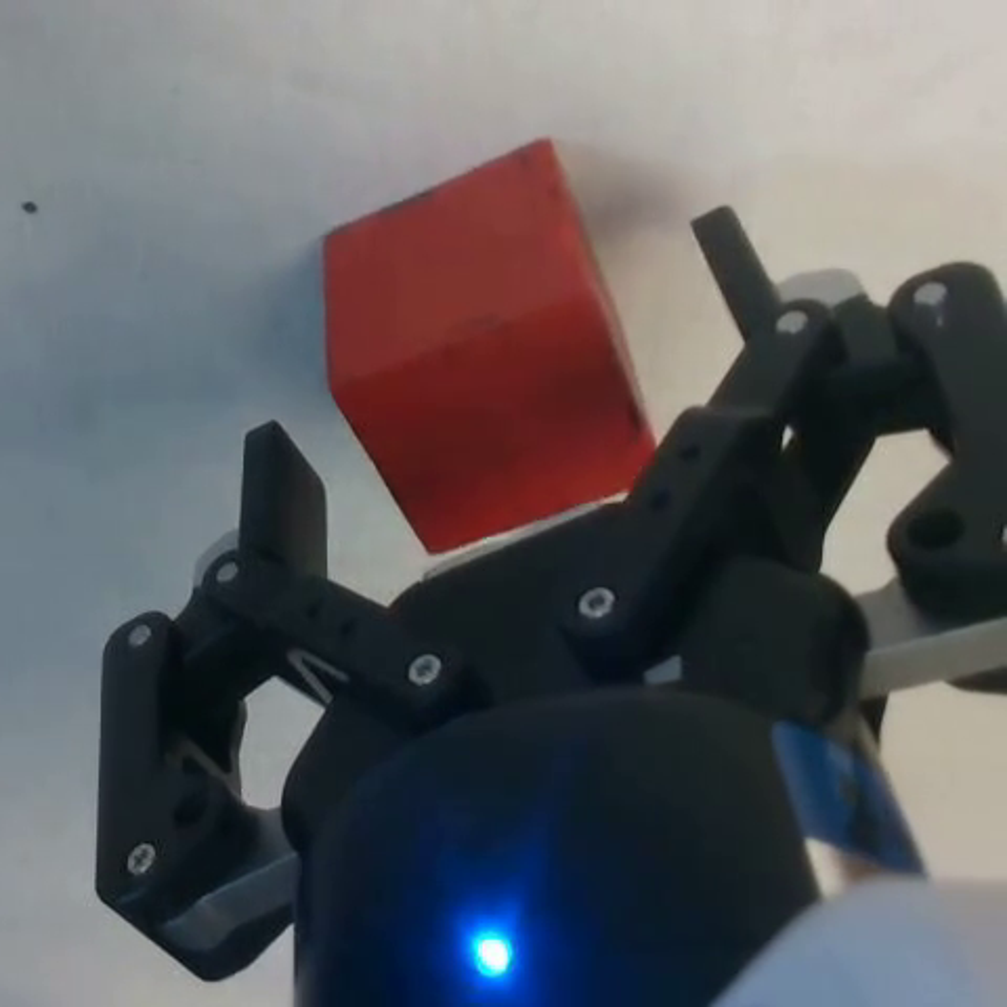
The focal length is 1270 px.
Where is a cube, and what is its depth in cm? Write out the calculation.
Position in the image: (485, 349)
Endpoints: (336, 401), (611, 306)
Size in the image = √((611 − 336)² + (401 − 306)²) = 291 px
Real size ≈ 5.0 cm
Depth = focal length × real size ÷ size in the image = 1270 × 5.0 ÷ 291 = 21.8 cm
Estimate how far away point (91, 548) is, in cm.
32.2
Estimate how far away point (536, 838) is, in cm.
11.2
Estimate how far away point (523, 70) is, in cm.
23.8
